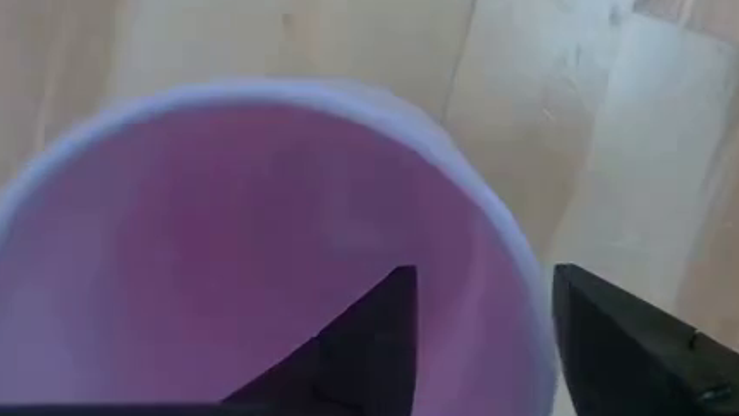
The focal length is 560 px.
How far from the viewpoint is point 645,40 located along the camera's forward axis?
0.509ft

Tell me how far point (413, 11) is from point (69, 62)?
0.10 meters

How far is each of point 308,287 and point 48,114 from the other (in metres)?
0.09

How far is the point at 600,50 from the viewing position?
15.7 cm

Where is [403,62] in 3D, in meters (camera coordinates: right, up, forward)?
(0.010, 0.042, 0.161)

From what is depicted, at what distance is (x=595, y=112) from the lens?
0.16m

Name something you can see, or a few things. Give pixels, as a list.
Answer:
- lilac-purple ceramic mug [224, 272]

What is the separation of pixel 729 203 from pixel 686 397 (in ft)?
0.45

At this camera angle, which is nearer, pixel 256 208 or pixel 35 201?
pixel 35 201

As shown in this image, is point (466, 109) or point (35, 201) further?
point (466, 109)

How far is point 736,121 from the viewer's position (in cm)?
15.9

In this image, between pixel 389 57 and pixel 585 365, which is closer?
pixel 585 365

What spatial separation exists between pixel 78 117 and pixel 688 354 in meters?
0.17

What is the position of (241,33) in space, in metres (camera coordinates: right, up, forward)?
(-0.036, 0.050, 0.162)

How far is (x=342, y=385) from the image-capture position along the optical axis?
0.206ft

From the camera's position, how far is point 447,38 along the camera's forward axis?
0.16 metres

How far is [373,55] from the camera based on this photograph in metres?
0.16

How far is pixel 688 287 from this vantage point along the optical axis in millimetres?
175
